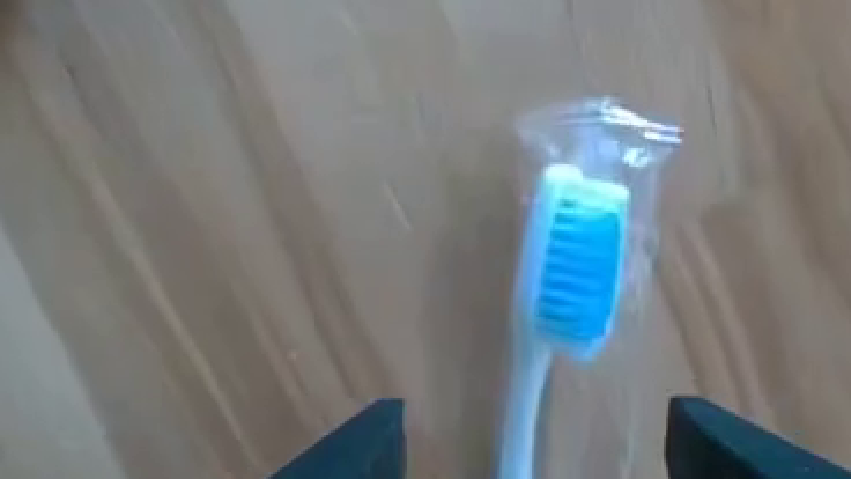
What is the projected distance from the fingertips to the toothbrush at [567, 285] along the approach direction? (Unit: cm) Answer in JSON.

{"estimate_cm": 2.5}

